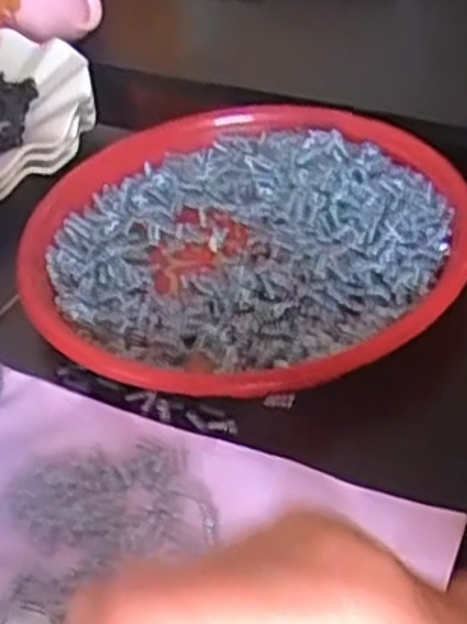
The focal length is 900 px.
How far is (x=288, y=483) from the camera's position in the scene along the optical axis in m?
0.376

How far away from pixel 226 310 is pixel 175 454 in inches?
3.51

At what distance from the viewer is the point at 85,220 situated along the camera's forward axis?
1.729 ft

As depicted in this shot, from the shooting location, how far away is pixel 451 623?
19.9cm

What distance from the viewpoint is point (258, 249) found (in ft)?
1.645

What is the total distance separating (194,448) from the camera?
1.317ft

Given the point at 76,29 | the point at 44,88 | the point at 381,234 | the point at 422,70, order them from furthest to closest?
the point at 422,70
the point at 76,29
the point at 44,88
the point at 381,234

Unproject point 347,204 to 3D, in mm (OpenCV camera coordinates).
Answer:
(62, -58, 491)

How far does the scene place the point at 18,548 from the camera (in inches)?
14.77

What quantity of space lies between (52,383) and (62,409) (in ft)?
0.060

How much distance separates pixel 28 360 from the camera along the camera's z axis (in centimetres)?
45.2

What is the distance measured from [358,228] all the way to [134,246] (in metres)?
0.128

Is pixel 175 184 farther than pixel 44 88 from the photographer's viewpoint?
No

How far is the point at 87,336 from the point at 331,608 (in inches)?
11.34

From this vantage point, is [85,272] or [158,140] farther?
[158,140]

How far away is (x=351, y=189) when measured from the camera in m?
0.495

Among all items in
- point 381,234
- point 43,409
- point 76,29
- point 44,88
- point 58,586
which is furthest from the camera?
point 76,29

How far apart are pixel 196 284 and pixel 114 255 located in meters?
0.057

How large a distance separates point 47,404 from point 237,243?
0.145 m

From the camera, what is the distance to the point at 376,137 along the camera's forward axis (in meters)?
0.541

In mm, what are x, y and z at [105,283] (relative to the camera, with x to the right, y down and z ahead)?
(-69, -15, 491)

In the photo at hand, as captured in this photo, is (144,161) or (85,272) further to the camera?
(144,161)

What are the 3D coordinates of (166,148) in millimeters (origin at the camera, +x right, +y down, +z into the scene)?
(-42, -102, 569)
